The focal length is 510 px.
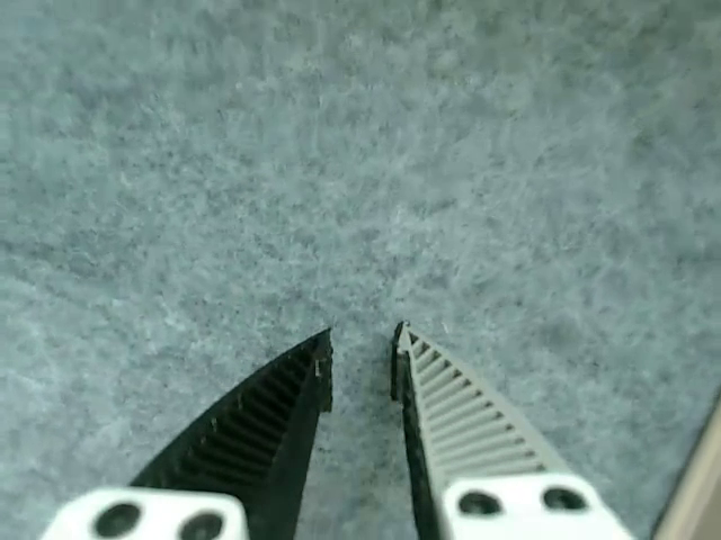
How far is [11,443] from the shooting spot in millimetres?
127

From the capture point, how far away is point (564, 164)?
134 millimetres

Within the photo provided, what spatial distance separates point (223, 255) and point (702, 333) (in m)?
0.129

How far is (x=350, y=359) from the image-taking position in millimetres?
132

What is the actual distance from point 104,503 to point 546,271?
0.110 m

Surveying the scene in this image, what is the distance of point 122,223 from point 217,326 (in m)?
0.035

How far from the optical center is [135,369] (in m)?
0.129

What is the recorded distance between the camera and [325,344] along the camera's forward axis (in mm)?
121

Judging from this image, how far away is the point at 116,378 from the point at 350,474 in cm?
6.4

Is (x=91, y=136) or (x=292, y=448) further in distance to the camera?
(x=91, y=136)

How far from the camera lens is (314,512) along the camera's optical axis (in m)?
0.133

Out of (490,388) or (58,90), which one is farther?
(58,90)

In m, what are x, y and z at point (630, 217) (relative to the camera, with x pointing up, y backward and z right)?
(0.014, -0.136, 0.072)

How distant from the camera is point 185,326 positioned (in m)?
0.129

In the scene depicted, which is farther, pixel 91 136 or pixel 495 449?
pixel 91 136

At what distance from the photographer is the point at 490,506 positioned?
0.247ft

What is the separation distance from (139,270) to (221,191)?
2.8 centimetres

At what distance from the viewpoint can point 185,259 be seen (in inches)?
5.05

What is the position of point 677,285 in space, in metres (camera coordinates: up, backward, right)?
(-0.004, -0.138, 0.085)

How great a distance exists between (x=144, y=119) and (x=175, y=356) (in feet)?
0.195

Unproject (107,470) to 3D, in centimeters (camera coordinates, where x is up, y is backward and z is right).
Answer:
(-5.0, -12.9, -6.3)
